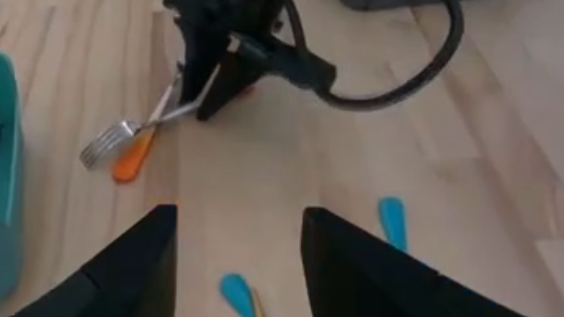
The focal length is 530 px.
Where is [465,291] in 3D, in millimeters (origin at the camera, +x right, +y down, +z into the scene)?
(24, 18, 75)

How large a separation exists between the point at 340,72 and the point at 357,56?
0.102 feet

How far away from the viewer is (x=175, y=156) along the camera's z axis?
0.427 meters

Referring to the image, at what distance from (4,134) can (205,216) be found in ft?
0.635

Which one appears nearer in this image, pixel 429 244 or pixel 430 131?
pixel 429 244

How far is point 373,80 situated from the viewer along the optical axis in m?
0.505

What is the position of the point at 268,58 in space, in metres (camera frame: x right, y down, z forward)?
(-0.011, -0.075, 0.398)

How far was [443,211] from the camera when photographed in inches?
16.17

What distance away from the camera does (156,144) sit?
434 millimetres

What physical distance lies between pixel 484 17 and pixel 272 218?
344mm

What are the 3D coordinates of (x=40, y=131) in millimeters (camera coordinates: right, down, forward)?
(-210, -23, 435)

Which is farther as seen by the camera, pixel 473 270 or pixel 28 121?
pixel 28 121

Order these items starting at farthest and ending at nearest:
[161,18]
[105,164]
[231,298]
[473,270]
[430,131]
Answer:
[161,18] > [430,131] > [105,164] > [473,270] > [231,298]

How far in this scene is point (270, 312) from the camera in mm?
346

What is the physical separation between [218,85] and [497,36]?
29.8 centimetres

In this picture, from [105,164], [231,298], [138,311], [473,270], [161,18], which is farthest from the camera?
[161,18]

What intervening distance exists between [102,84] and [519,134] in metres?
0.366

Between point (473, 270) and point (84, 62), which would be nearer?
point (473, 270)

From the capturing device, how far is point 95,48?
51.5 cm

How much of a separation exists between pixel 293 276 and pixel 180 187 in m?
0.112

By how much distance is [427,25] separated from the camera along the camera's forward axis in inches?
22.25

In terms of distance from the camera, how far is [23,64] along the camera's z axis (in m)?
0.491

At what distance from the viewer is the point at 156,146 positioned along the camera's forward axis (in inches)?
17.03
